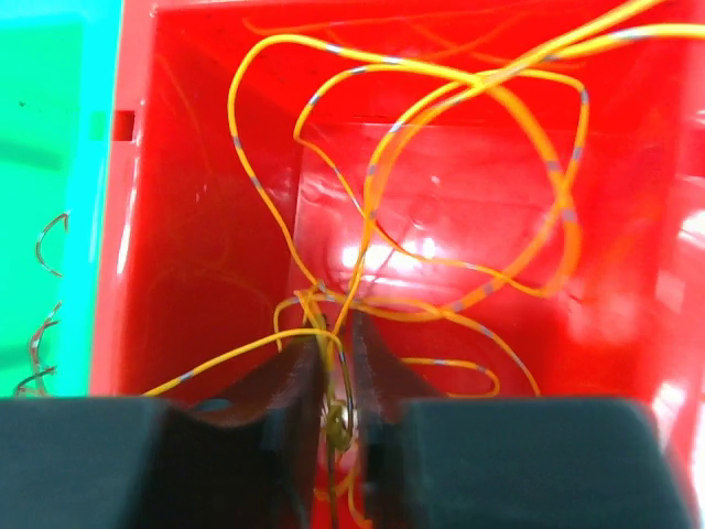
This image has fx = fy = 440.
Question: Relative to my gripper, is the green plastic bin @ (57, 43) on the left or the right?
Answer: left

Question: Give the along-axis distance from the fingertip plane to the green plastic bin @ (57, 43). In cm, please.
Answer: ~4.3 centimeters

